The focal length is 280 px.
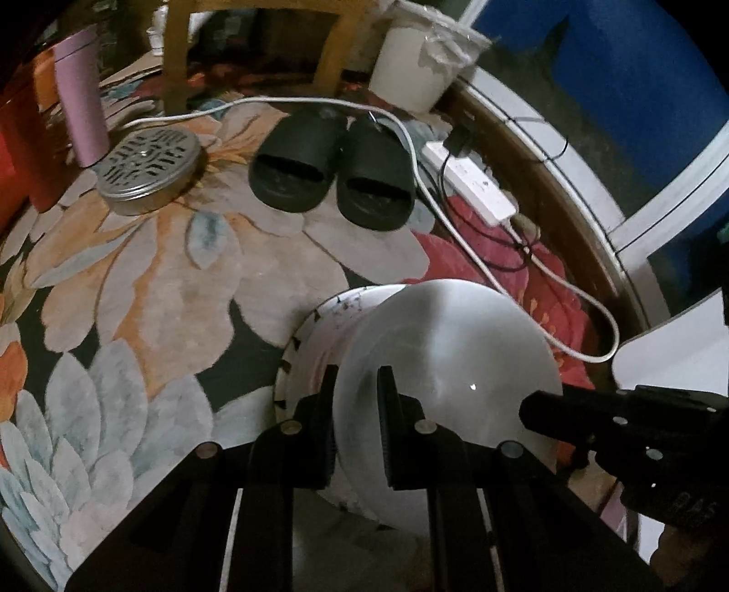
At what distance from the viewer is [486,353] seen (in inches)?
5.38

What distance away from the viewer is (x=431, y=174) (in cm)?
40.8

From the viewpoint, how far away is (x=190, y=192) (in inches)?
10.08

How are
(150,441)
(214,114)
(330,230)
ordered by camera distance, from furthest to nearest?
(214,114) → (330,230) → (150,441)

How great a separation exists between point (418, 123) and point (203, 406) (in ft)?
1.955

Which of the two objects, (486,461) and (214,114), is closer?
(486,461)

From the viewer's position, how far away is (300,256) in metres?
0.269

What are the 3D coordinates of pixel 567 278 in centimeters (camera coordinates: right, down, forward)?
(39.5, -5.0, 44.2)

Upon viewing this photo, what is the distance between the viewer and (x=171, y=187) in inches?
8.99

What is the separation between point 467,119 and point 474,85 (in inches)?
11.74

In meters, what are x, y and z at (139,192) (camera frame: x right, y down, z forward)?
(-0.227, -0.113, 0.199)

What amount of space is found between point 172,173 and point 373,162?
227 mm

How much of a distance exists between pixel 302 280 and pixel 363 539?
24.2 centimetres

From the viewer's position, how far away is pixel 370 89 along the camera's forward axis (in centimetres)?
49.9

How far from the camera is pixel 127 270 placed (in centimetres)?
19.9

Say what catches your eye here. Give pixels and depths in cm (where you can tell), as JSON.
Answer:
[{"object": "perforated metal lid", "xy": [146, 169], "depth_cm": 20.9}, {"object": "plain white bowl", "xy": [451, 360], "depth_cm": 14.2}, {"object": "white power strip", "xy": [474, 182], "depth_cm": 40.2}, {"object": "white bucket", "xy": [419, 64]}, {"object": "white cable", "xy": [557, 344]}, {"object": "pink flask", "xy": [82, 100]}]

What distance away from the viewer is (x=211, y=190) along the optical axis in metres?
0.266

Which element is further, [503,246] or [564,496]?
[503,246]
